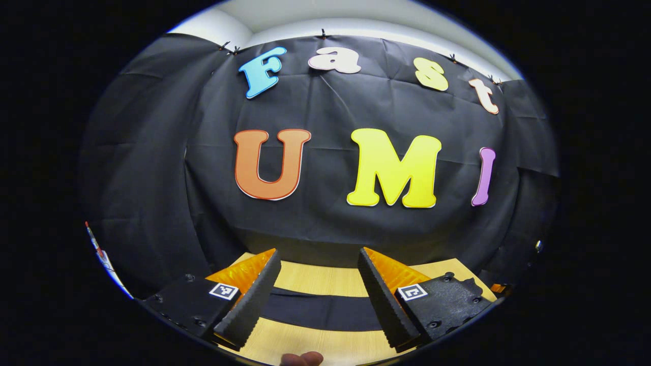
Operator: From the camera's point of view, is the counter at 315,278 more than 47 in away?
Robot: no
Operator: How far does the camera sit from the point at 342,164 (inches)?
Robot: 20.3 in
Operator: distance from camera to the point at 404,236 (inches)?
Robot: 20.9 in
